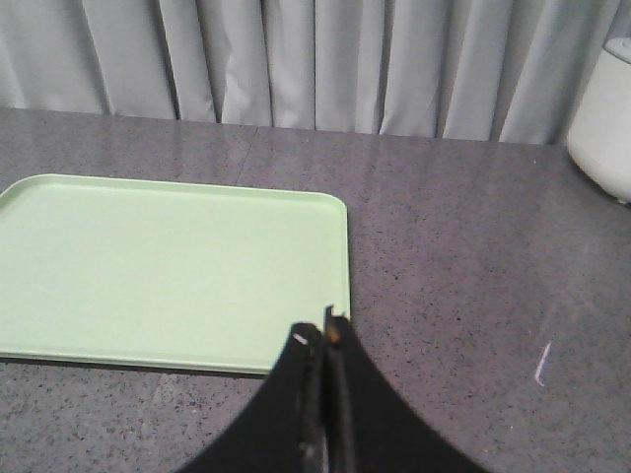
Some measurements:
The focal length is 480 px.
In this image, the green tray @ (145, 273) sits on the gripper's left.
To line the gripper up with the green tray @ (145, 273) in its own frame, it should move 6.2 inches left and 5.0 inches down.
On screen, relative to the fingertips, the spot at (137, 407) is lower.
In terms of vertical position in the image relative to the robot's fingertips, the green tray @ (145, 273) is further up.
